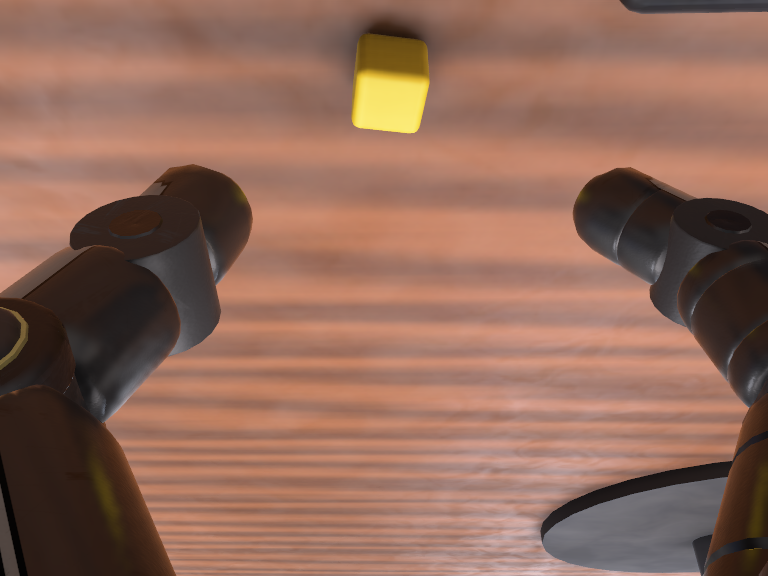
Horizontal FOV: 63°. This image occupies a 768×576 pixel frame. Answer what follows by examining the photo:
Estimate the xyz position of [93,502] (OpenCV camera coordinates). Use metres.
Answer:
(-0.036, 0.027, 0.079)

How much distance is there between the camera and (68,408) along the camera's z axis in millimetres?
92

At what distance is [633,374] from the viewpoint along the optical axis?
1.235 ft

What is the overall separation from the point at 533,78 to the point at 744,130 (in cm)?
8.3

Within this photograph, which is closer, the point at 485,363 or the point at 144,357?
the point at 144,357

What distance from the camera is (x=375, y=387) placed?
0.390 metres

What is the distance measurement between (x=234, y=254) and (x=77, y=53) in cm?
10.7

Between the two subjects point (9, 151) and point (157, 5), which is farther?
point (9, 151)

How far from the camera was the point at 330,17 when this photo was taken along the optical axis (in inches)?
7.58

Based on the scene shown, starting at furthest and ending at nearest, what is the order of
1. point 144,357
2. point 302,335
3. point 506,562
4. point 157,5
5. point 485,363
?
point 506,562, point 485,363, point 302,335, point 157,5, point 144,357

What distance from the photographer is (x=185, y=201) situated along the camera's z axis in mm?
136

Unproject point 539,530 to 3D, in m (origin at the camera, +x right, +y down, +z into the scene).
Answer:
(0.159, 0.248, 0.646)

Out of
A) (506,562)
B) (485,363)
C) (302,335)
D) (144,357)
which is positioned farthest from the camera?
(506,562)

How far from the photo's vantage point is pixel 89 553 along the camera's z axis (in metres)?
0.072

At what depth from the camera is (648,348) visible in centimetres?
35.2

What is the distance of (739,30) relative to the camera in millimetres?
196

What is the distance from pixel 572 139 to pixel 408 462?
0.327 meters

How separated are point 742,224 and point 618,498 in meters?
0.455

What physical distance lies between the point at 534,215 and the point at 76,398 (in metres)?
0.202

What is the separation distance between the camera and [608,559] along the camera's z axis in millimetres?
687

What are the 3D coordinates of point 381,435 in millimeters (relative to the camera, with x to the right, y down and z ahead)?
(-2, 105, 450)

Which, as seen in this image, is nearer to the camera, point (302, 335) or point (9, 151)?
point (9, 151)

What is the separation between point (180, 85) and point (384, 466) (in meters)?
0.362
